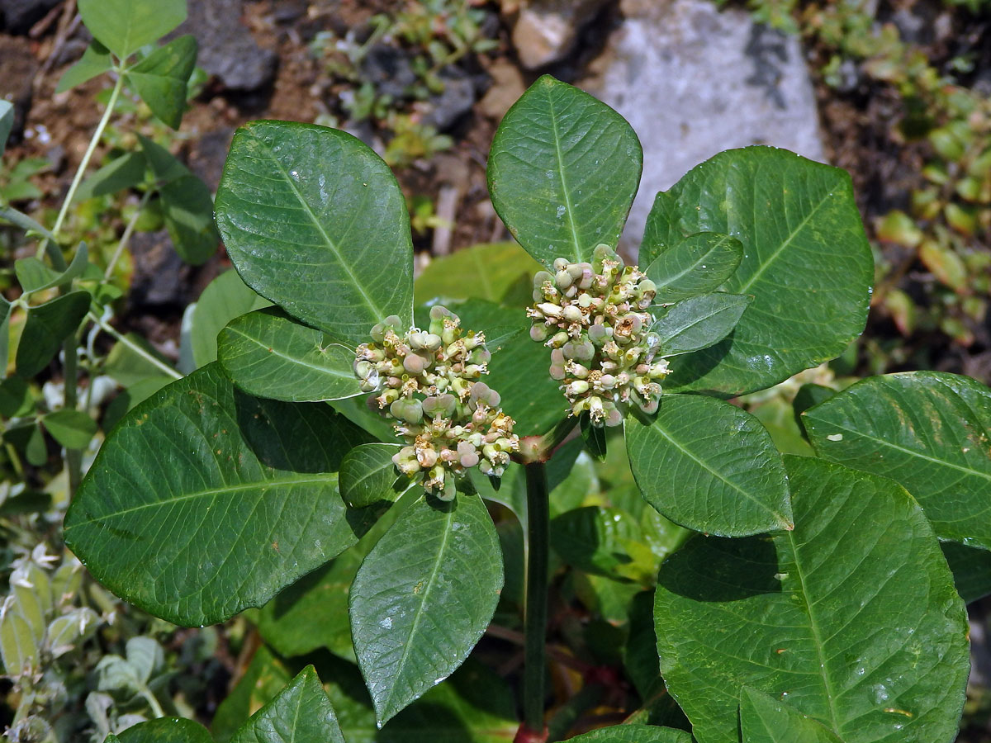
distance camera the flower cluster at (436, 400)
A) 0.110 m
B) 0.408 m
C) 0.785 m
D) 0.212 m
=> D) 0.212 m
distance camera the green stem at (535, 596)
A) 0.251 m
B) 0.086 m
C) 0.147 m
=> A) 0.251 m
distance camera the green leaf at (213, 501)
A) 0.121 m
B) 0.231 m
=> B) 0.231 m
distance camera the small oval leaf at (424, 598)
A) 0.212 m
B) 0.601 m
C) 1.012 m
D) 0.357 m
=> A) 0.212 m
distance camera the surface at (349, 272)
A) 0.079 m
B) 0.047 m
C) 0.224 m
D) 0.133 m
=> C) 0.224 m
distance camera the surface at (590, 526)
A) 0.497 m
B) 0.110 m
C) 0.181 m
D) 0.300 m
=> D) 0.300 m
